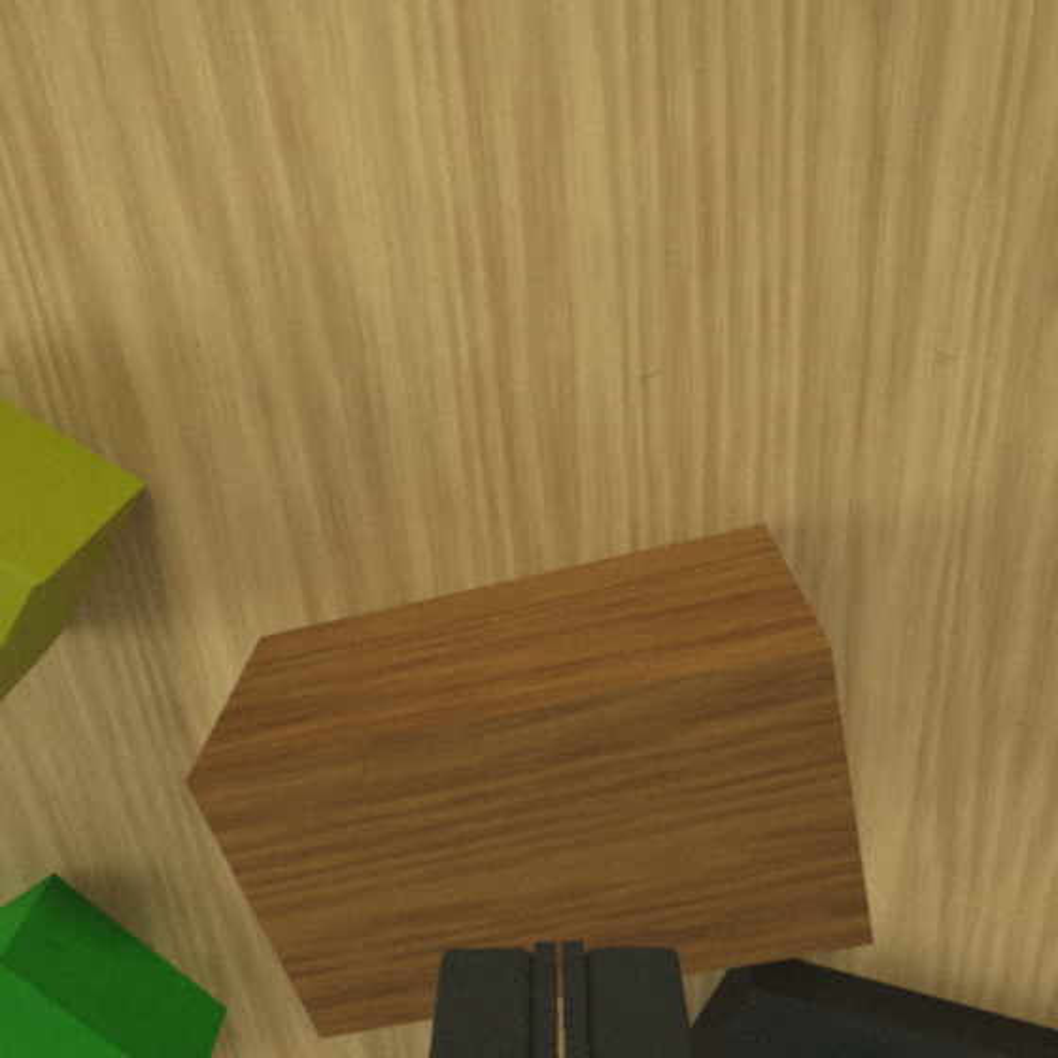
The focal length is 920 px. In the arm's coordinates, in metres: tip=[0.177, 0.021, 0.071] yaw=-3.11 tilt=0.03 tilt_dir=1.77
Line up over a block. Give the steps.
Block: pixel (543, 779)
Going straight down, the gripper lands at: (556, 841)
Error right in the image ≈ -0.002 m
Error up in the image ≈ 0.011 m
Image right, in the arm's axes = (cos(yaw), sin(yaw)) = (cos(-3.11), sin(-3.11)) = (-1.000, -0.032)
Image up, in the arm's axes = (-sin(yaw), cos(yaw)) = (0.032, -1.000)
Move = error right * image right + error up * image up = -0.002 * (-1.000, -0.032) + 0.011 * (0.032, -1.000) = (0.002, -0.011) m
Target = tip + move = (0.177, 0.021) + (0.002, -0.011) = (0.179, 0.010) m
Length of the move = sqrt(0.002^2 + (-0.011)^2) = 0.011 m
Lined up before the move (within 0.02 m)? 0.011 < 0.02, so yes
